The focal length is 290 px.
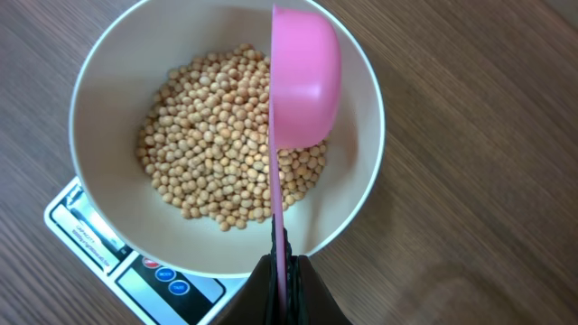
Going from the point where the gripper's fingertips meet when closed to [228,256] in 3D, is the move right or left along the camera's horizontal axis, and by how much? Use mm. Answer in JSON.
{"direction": "left", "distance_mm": 32}

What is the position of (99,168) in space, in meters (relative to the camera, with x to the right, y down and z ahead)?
(-0.102, 0.003, 0.160)

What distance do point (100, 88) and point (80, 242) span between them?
12.9cm

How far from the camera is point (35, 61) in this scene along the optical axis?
0.26m

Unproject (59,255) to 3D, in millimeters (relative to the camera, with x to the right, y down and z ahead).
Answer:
(-183, 76, 234)

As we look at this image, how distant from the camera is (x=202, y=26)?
0.19 metres

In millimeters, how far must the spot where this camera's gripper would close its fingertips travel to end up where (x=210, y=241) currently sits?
101

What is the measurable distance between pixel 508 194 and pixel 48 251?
406 millimetres

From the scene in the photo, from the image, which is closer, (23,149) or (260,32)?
(260,32)

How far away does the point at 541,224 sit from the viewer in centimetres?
27.2

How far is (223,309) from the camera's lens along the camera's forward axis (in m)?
0.22

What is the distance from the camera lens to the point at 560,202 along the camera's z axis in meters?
0.28

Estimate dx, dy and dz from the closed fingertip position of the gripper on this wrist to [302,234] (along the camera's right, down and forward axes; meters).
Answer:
(0.010, 0.009, 0.081)

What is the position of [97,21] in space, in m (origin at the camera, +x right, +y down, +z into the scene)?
(-0.174, -0.130, 0.267)

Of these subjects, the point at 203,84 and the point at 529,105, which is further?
the point at 529,105

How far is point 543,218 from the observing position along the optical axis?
10.74 inches

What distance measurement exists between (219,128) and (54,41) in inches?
7.75

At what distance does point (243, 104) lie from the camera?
203mm

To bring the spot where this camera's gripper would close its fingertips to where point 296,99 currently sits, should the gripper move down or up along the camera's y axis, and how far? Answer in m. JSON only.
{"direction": "up", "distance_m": 0.057}

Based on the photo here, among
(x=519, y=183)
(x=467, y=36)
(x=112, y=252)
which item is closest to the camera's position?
(x=112, y=252)

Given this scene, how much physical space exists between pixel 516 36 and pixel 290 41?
32.2 centimetres

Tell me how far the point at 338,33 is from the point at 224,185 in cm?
12.1

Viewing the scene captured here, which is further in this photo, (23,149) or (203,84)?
(23,149)

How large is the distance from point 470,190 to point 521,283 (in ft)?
0.30

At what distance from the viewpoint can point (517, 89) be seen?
0.29 metres

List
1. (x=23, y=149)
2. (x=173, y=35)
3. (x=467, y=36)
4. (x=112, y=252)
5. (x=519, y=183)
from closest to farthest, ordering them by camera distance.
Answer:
1. (x=173, y=35)
2. (x=112, y=252)
3. (x=23, y=149)
4. (x=519, y=183)
5. (x=467, y=36)

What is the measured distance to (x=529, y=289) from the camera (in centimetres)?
26.1
